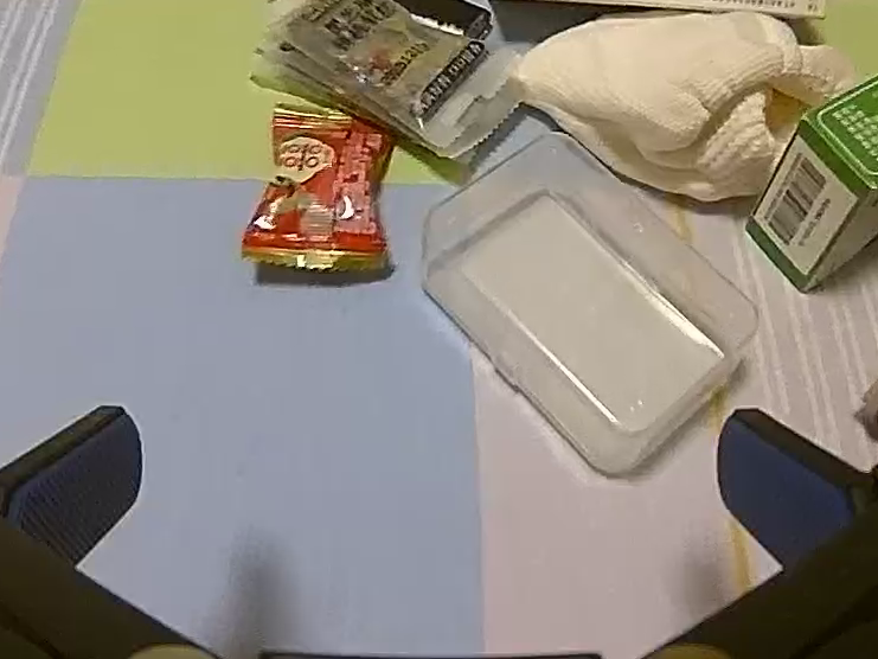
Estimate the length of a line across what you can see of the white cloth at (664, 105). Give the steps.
Actual size ≈ 6.1 cm
Endpoints: (628, 177), (713, 12)
Size in pixels = √((713 - 628)² + (177 - 12)²) = 186 px
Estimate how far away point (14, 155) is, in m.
0.283
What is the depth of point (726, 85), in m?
0.249
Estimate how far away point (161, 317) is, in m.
0.251
